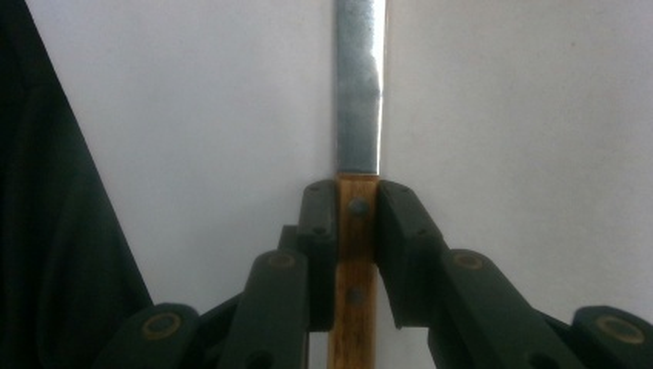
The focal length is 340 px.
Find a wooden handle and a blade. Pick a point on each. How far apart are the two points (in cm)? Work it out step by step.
Wooden handle: at (351, 334), depth ~ 8.7 cm
Blade: at (368, 73), depth ~ 8.7 cm
Gap in the image plane ~ 6.8 cm
Depth gap = 8.7 - 8.7 = 0.0 cm
Straight-line distance = sqrt(gap in the image plane**2 + depth gap**2) = sqrt(6.8**2 + 0.0**2) = 6.8 cm
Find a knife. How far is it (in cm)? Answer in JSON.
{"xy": [351, 152], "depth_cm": 9.0}
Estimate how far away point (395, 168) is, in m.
0.11
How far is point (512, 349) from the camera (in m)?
0.05
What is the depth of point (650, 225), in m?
0.11
